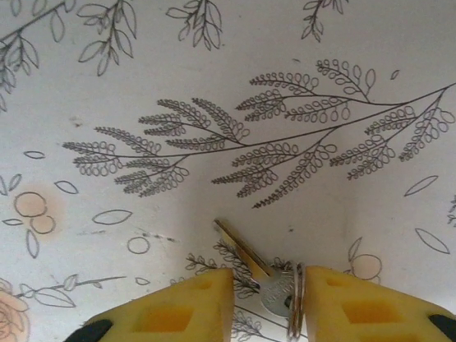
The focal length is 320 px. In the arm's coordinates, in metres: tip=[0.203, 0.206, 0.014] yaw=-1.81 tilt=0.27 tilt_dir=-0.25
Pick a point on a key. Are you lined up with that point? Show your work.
Key: pixel (274, 293)
Where the gripper would land: (269, 276)
Offset right in the image: about 0.001 m
Offset up in the image: about -0.006 m
Image right, in the arm's axes = (cos(yaw), sin(yaw)) = (cos(-1.81), sin(-1.81)) = (-0.237, -0.972)
Image up, in the arm's axes = (-sin(yaw), cos(yaw)) = (0.972, -0.237)
Move = offset right * image right + offset up * image up = 0.001 * (-0.237, -0.972) + (-0.006) * (0.972, -0.237) = (-0.006, 0.000) m
Target = tip + move = (0.203, 0.206) + (-0.006, 0.000) = (0.197, 0.206) m
Length of the move = sqrt((-0.006)^2 + 0.000^2) = 0.006 m
Lined up (within 0.02 m)? 0.006 < 0.02, so yes
